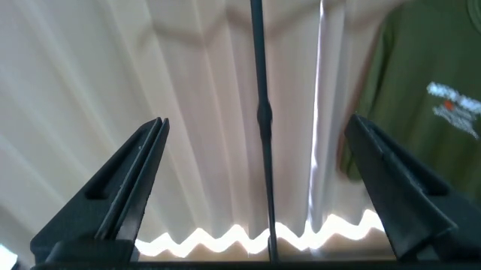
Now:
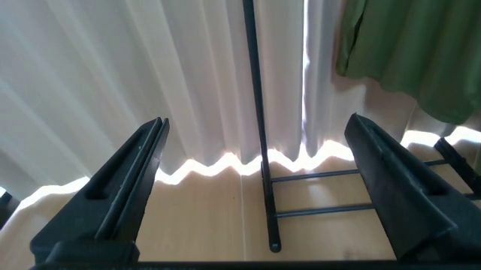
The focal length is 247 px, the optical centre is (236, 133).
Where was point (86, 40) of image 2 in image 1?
[112, 146]
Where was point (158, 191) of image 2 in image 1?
hidden
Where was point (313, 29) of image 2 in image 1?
[321, 141]
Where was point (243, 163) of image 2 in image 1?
[251, 237]
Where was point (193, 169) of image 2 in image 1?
[201, 241]
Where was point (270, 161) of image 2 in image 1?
[278, 236]
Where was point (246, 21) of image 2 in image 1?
[264, 158]
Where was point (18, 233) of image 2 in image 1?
out of view
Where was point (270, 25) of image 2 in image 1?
[281, 133]
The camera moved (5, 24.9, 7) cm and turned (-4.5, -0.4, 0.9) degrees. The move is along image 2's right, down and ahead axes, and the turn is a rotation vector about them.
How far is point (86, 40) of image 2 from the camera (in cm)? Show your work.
Same point in image 1: (112, 146)
Lens distortion: small
Without the rotation = (112, 146) rotated by (4.5, 0.4, -0.9) degrees = (114, 128)
Shift in y = 128 - 40 = 88 px
Pixels from centre = 128 - 133 = -5 px
Depth = (focal length · move down - pixels from centre · move ahead) / shift = (247 · 24.9 - (-5) · 7) / 88 = (6150.3 - (-35)) / 88 = 6185.3 / 88 = 70.3 cm
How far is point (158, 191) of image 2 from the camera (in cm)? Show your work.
Same point in image 1: hidden, so can't triangulate
Depth ≈ 107.0 cm
